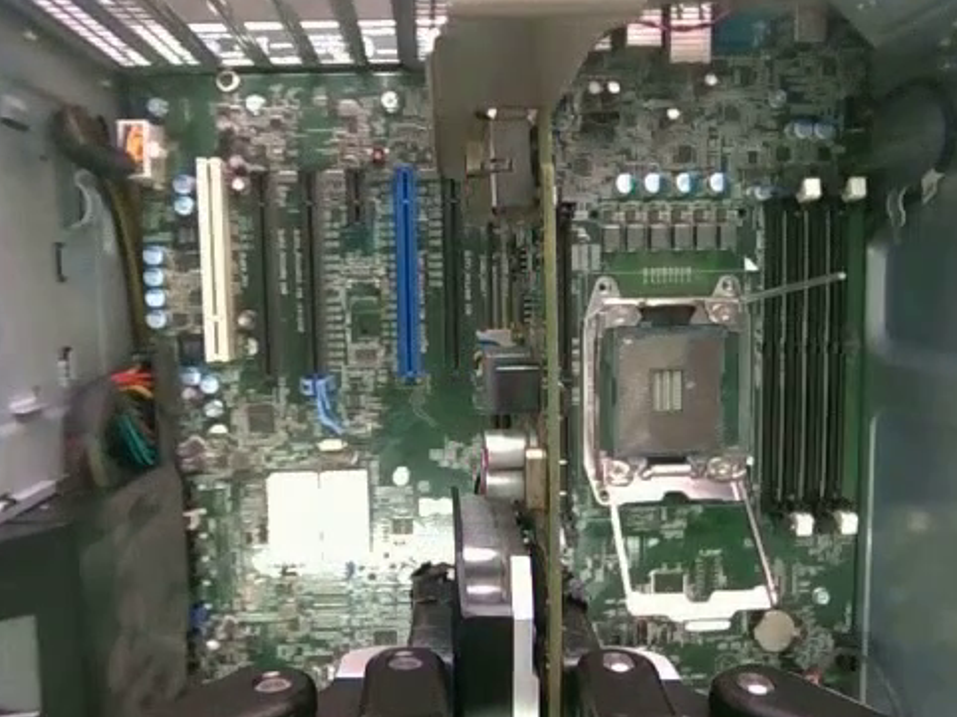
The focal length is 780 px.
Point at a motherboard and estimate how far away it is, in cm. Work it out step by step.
Position in the image: (348, 318)
Opposite edges: (184, 401), (858, 341)
Apparent size = √((858 − 184)² + (401 − 341)²) = 677 px
Actual size ≈ 30.4 cm
Depth = focal length × actual size / apparent size = 780 × 30.4 / 677 = 35.0 cm
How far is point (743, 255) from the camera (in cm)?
34.9
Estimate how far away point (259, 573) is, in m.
0.35
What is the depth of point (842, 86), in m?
0.34
